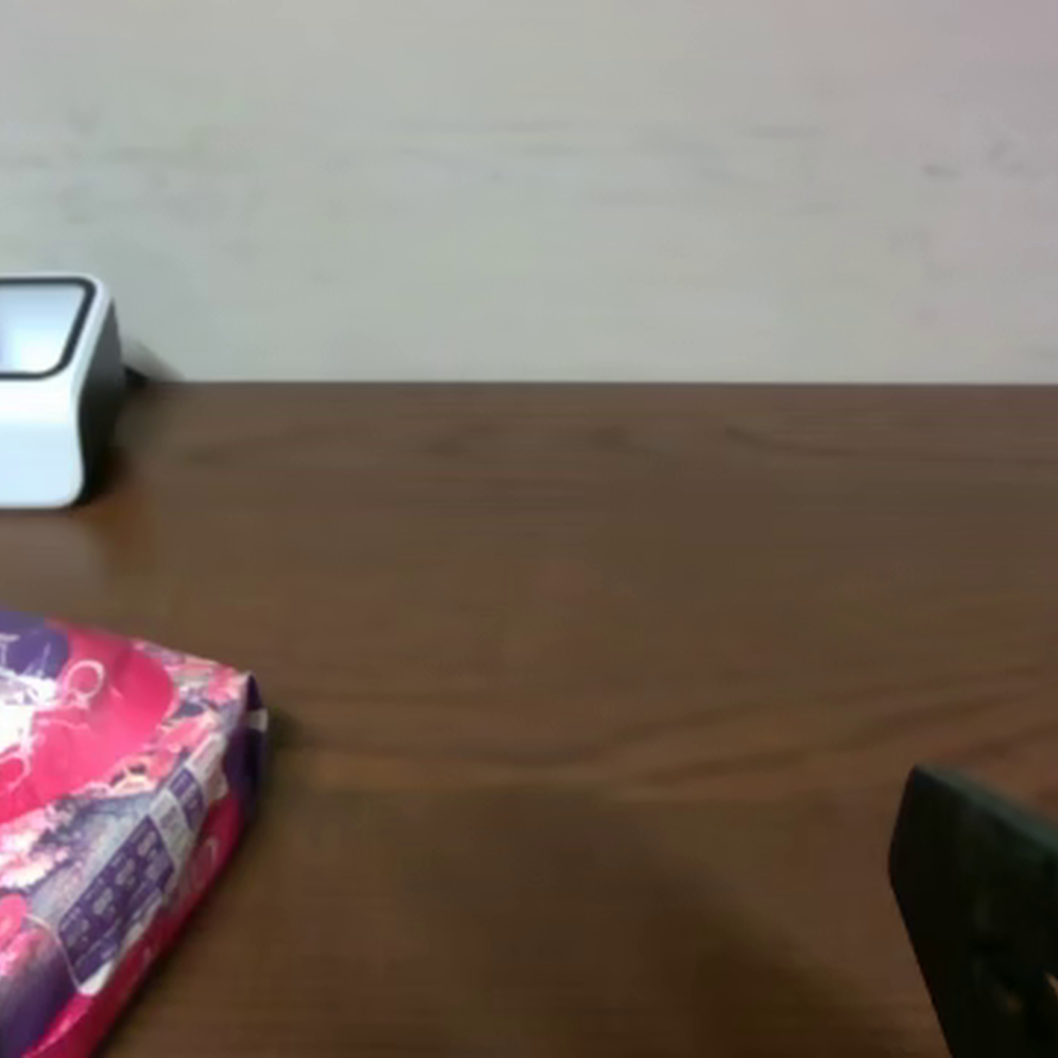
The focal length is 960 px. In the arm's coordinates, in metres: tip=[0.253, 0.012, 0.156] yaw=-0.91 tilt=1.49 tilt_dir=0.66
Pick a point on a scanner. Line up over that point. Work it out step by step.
Scanner: at (10, 395)
Going straight down, the gripper lands: below the picture
Gap right in the picture ≈ -0.183 m
Gap up in the picture ≈ 0.355 m
Picture right, in the arm's axes = (cos(yaw), sin(yaw)) = (cos(-0.91), sin(-0.91)) = (0.614, -0.790)
Picture up, in the arm's axes = (-sin(yaw), cos(yaw)) = (0.790, 0.614)
Move = gap right * picture right + gap up * picture up = -0.183 * (0.614, -0.790) + 0.355 * (0.790, 0.614) = (0.168, 0.363) m
Goal = tip + move = (0.253, 0.012) + (0.168, 0.363) = (0.421, 0.375) m
Length of the move = sqrt(0.168^2 + 0.363^2) = 0.400 m
Lined up before the move (within 0.02 m)? 0.400 >= 0.02, so no
